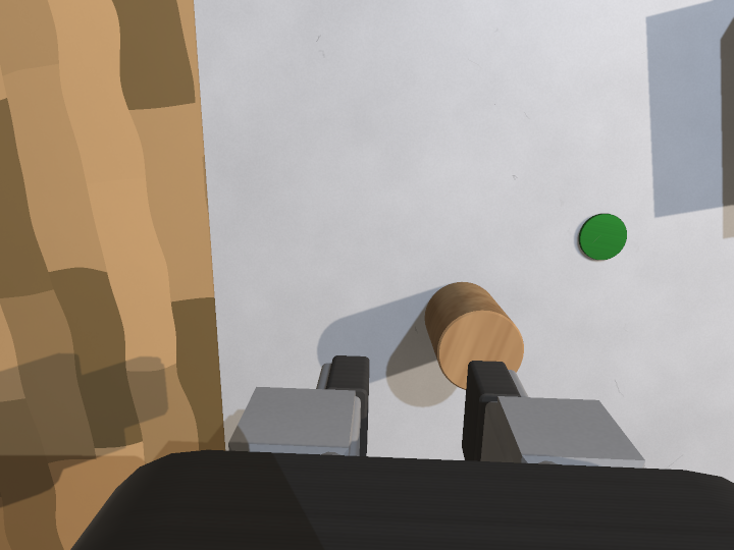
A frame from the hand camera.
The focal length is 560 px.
From the lens, the cylinder located at (470, 331) is about 20.1 cm away.
From the lens, pixel (130, 6) is about 21.4 cm away.
The coin located at (603, 236) lies at a distance from pixel (130, 6) of about 20.9 cm.
Relative to the camera, the coin located at (603, 236) sits at a depth of 23.4 cm.
The distance between the lens and pixel (79, 289) is 24.0 cm.
The distance from the camera to pixel (64, 267) is 23.8 cm.
Along the camera's viewing axis, pixel (122, 55) is 21.8 cm out.
